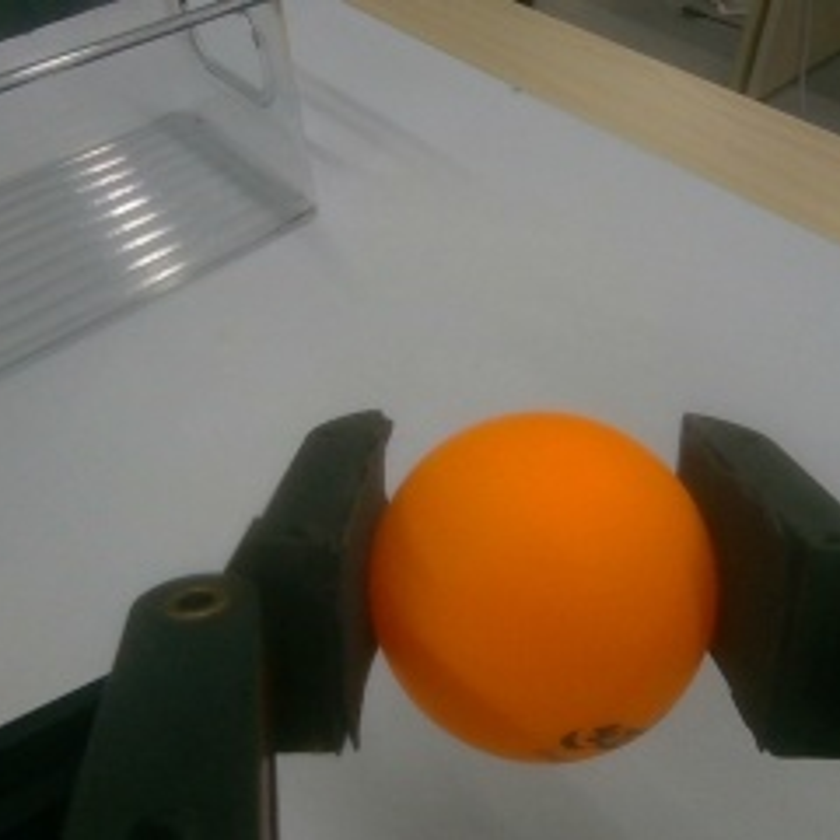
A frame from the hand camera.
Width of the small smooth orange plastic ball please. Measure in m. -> ~0.033 metres.
